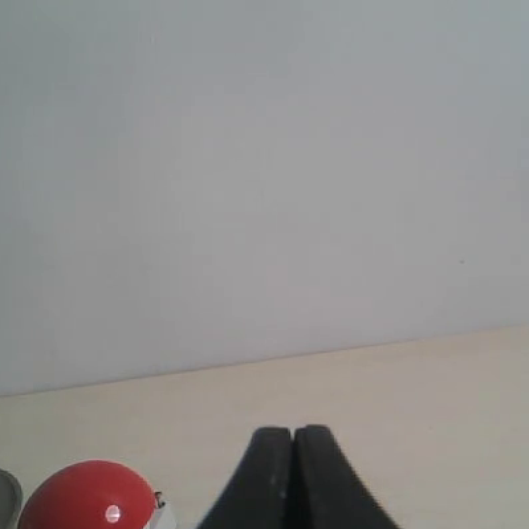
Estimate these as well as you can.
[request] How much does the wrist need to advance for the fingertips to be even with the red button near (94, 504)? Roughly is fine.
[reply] ~24 centimetres
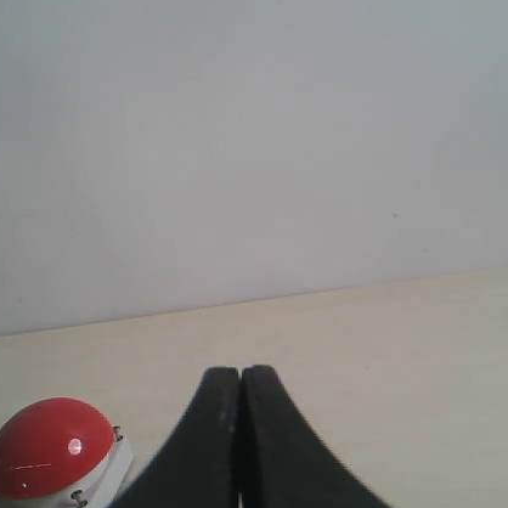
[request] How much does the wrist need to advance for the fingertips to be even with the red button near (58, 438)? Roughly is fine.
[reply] ~24 centimetres
